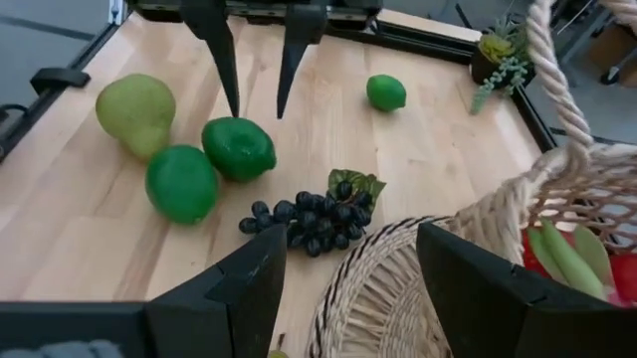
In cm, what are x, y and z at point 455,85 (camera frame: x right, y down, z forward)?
(26.0, -18.4, 61.4)

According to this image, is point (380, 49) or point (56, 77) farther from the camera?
point (380, 49)

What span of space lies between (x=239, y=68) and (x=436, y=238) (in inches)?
19.23

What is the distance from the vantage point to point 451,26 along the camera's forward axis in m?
0.755

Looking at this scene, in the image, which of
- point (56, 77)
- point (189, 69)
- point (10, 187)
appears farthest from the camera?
point (189, 69)

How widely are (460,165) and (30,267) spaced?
20.01 inches

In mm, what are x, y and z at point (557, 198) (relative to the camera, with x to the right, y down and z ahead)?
(229, 17, 307)

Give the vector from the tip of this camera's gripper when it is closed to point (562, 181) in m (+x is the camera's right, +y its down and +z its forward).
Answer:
(0.142, -0.018, 0.091)

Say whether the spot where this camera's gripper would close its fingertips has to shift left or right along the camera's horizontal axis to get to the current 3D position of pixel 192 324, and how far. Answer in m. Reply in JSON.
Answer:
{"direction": "left", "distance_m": 0.029}

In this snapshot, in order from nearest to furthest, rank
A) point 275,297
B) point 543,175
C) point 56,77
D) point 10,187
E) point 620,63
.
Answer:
1. point 275,297
2. point 543,175
3. point 10,187
4. point 56,77
5. point 620,63

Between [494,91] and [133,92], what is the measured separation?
0.611 metres

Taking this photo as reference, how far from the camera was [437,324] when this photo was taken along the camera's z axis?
8.41 inches

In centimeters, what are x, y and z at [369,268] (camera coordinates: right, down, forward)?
(5.2, 9.2, 33.5)

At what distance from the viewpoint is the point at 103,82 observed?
429mm

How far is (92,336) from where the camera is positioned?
3.6cm

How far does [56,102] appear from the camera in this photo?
0.392 metres

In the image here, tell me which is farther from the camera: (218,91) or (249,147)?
(218,91)

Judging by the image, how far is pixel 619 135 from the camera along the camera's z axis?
2.218m

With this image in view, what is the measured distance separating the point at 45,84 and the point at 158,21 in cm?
26.5

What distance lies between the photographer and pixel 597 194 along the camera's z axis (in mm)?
300

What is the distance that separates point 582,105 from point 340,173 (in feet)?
9.379

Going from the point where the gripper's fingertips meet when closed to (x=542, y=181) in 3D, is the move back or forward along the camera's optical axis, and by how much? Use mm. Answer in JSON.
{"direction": "forward", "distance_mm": 70}

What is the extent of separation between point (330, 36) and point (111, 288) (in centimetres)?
55.6

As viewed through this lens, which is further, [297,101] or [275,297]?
[297,101]

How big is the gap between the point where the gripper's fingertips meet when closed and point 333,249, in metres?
0.244

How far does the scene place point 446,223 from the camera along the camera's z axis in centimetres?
39.4

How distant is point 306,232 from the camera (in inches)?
12.55
